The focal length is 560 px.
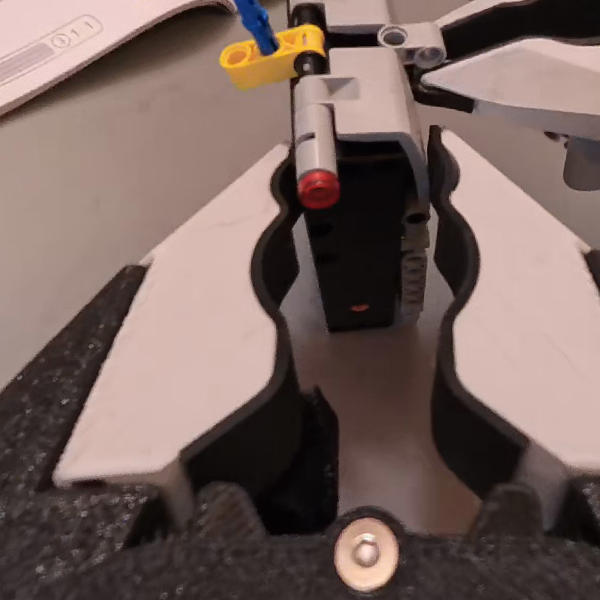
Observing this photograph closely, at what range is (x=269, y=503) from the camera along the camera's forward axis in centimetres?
18.1

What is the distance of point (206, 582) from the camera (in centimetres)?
5.7

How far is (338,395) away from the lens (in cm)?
20.3

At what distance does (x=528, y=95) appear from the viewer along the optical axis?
114mm

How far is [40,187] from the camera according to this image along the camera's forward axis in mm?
196

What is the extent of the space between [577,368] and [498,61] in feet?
0.243

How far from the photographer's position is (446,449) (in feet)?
0.267

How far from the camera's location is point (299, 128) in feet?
0.354

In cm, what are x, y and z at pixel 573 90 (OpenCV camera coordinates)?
(6.0, -4.6, 11.0)

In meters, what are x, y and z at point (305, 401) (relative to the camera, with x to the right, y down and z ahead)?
(0.003, 0.031, 0.197)

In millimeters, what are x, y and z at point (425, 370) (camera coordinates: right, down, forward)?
(49, 25, 219)

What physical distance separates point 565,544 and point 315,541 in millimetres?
23

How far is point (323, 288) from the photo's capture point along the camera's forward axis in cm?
16.0

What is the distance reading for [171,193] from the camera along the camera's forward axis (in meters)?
0.211
